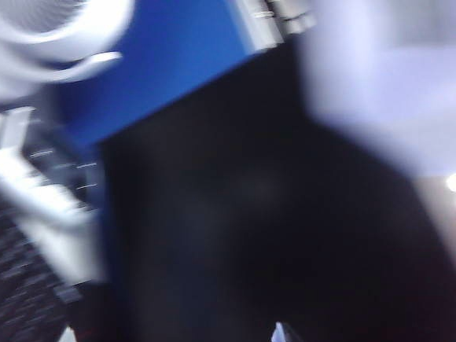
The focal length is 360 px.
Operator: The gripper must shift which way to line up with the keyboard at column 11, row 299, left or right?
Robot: left
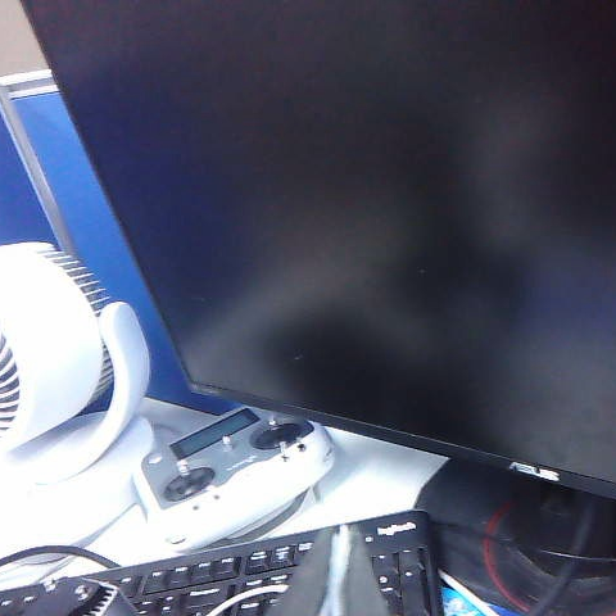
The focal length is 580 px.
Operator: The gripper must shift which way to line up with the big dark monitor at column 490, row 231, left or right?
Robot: right
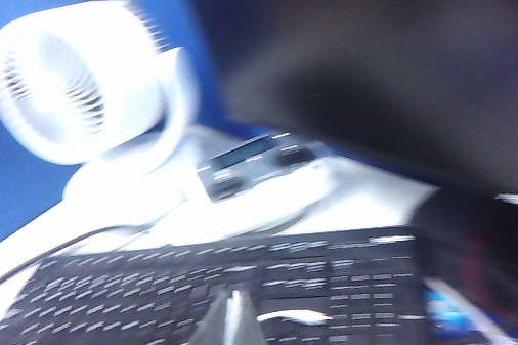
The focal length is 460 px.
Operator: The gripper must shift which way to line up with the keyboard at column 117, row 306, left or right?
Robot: left
